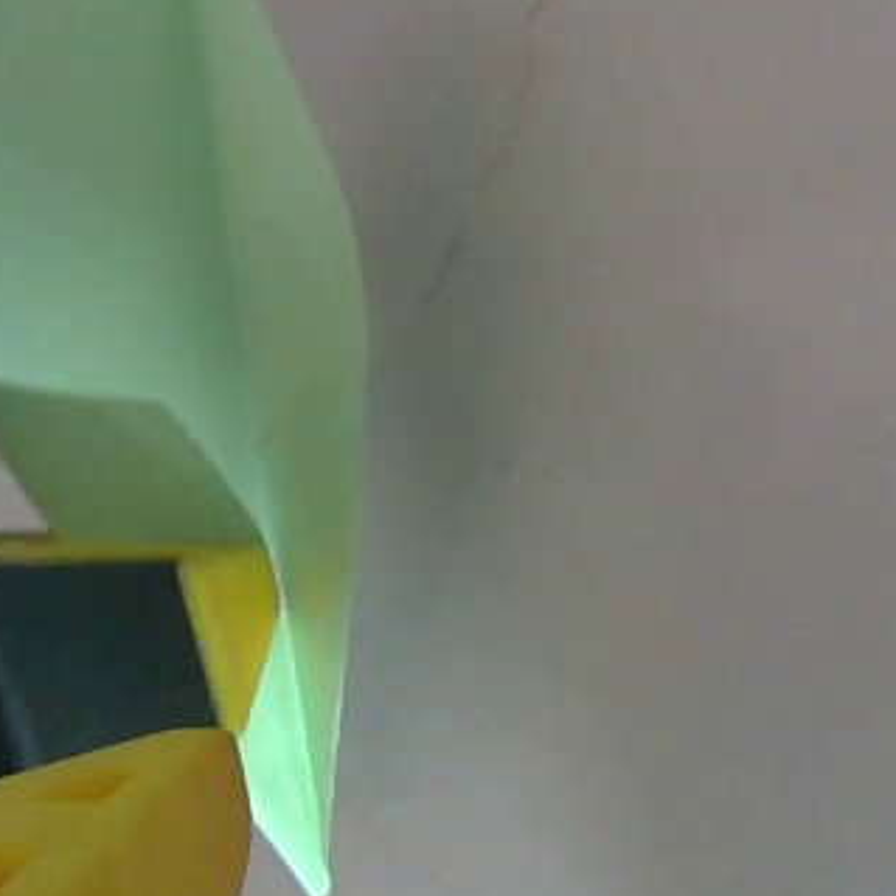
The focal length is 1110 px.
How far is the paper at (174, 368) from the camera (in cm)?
20.1
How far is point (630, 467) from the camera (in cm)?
22.5
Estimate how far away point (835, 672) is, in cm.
19.8
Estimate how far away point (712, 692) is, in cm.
21.2
